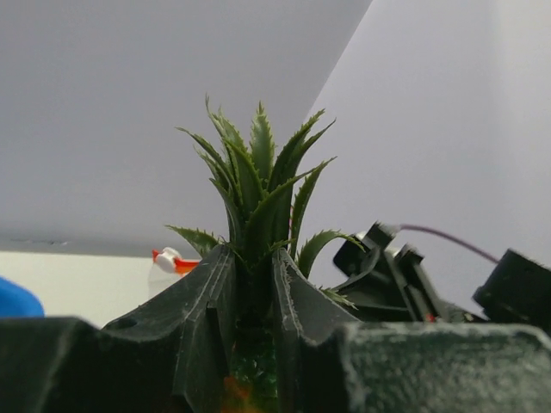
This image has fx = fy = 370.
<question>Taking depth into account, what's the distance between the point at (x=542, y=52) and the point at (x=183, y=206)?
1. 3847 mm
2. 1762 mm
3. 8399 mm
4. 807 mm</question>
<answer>4.</answer>
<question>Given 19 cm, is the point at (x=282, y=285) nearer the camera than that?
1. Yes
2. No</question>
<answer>1.</answer>
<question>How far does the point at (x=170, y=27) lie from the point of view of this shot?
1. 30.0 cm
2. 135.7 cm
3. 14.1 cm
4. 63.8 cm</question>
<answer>4.</answer>
